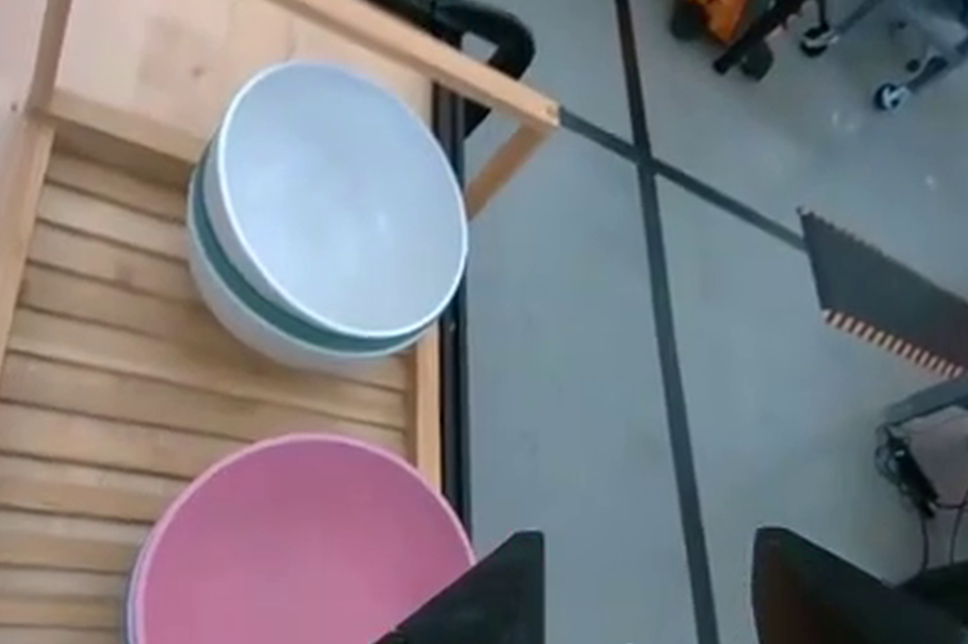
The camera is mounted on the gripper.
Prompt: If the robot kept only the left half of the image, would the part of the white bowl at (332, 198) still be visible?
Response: Yes.

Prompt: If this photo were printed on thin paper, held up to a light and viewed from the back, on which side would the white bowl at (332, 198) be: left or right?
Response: Right.

